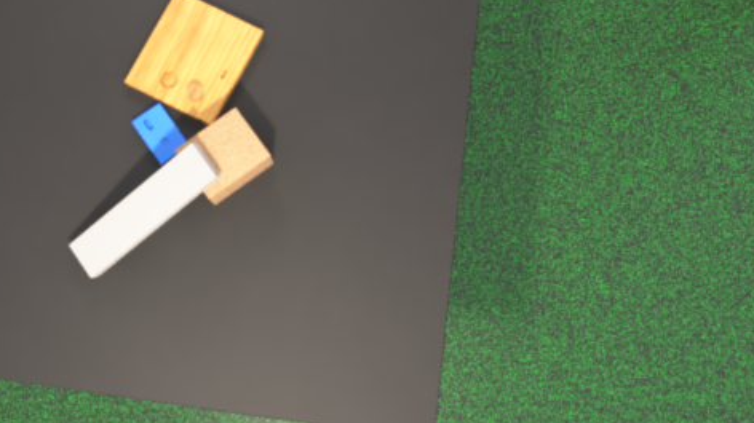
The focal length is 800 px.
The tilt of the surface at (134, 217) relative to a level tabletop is 17°.
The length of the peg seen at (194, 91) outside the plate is 0.9 centimetres.
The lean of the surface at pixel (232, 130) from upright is 90°.
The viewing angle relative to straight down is 8°.
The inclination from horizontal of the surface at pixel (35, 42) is 0°.
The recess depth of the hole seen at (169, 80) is 0.8 centimetres.
